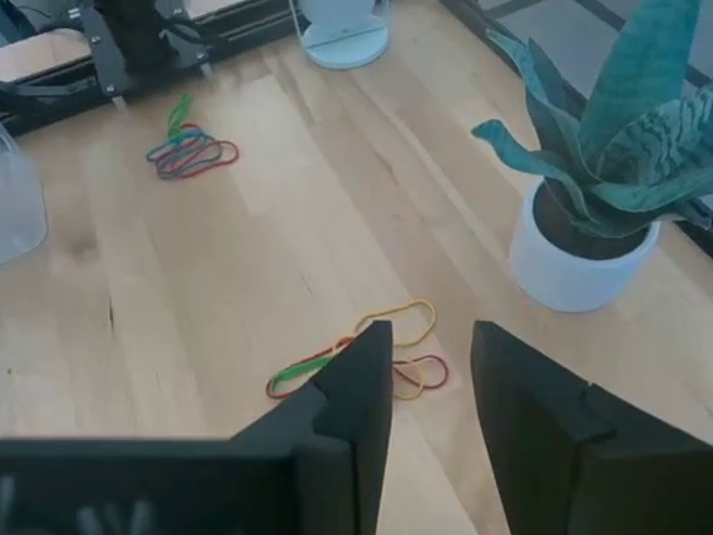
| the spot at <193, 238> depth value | 18 inches |
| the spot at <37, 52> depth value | 25 inches |
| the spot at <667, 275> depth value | 15 inches |
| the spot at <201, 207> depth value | 19 inches |
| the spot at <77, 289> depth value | 18 inches |
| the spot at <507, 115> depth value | 20 inches |
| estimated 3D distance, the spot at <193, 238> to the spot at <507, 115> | 14 inches |
